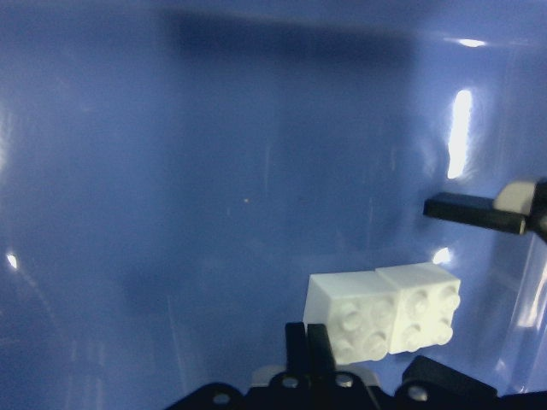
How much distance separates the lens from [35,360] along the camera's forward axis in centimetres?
13.7

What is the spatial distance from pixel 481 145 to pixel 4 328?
0.200 metres

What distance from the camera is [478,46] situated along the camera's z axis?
0.161 meters

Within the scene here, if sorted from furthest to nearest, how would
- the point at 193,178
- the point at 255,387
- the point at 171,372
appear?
the point at 171,372, the point at 193,178, the point at 255,387

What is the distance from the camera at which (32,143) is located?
116 millimetres

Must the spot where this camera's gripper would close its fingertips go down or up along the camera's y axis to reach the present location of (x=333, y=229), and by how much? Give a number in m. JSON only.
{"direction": "up", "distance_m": 0.048}

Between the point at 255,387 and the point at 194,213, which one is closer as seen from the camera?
the point at 255,387

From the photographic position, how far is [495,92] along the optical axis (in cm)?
17.2

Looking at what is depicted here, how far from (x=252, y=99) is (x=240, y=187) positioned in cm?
3.1

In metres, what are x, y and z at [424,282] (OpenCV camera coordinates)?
(0.062, 0.032, 0.167)

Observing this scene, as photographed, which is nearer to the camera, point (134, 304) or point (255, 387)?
point (255, 387)

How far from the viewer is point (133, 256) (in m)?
0.138

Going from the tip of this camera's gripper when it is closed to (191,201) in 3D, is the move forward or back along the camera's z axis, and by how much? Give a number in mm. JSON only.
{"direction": "back", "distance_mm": 21}

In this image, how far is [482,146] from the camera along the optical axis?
17.9cm

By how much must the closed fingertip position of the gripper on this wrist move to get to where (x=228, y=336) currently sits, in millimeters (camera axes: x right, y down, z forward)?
(-32, -4, 2)

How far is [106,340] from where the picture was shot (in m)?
0.144

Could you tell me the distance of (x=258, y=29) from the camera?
129 millimetres

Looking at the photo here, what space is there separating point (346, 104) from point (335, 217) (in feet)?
0.148

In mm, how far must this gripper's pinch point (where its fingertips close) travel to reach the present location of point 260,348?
22

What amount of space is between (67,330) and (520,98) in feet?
0.685

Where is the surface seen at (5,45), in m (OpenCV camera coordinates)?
(-0.073, -0.044, 0.107)

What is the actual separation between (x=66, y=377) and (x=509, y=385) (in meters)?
0.255

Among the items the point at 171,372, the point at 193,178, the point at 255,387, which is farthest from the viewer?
the point at 171,372

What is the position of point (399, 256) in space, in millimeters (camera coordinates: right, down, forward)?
(57, 23, 183)

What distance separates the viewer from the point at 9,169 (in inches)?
4.57

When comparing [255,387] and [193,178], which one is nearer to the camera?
[255,387]
